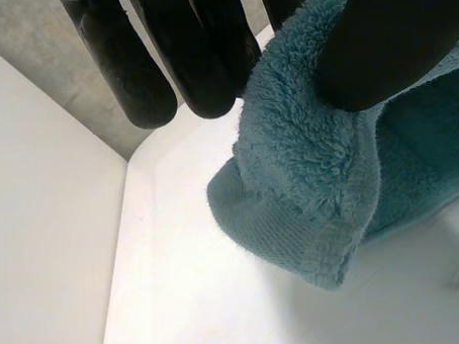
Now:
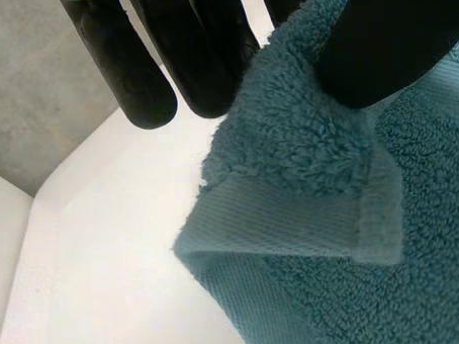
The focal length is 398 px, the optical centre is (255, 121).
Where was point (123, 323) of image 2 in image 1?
[208, 231]
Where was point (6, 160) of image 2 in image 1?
[108, 131]
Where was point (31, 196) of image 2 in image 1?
[127, 161]
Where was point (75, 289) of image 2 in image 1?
[170, 217]
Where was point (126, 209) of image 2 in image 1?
[207, 165]
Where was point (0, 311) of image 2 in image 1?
[113, 234]
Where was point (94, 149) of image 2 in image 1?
[177, 125]
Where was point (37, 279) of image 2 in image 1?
[139, 214]
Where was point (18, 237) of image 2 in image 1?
[120, 188]
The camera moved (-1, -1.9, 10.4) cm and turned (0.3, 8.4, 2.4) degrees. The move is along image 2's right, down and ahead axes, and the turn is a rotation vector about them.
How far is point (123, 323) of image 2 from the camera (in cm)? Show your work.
Match in image 1: (208, 231)
Lens distortion: small
With the camera's turn undone = (208, 231) rotated by (-0.3, -8.4, -2.4) degrees = (152, 240)
Parallax in y = 240 - 323 = -83 px
Pixels from centre = 240 - 121 = 119 px
Depth = (focal length * move down - pixels from centre * move ahead) / parallax = (398 * (-1.9) - 119 * 10.4) / (-83) = (-756.2 - 1237.6) / (-83) = -1993.8 / (-83) = 24.0 cm
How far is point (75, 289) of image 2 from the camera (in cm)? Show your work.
Match in image 1: (170, 217)
Lens distortion: small
With the camera's turn undone = (170, 217) rotated by (-0.3, -8.4, -2.4) degrees = (111, 228)
Parallax in y = 228 - 289 = -61 px
Pixels from centre = 228 - 121 = 107 px
Depth = (focal length * move down - pixels from centre * move ahead) / parallax = (398 * (-1.9) - 107 * 10.4) / (-61) = (-756.2 - 1112.8) / (-61) = -1869 / (-61) = 30.6 cm
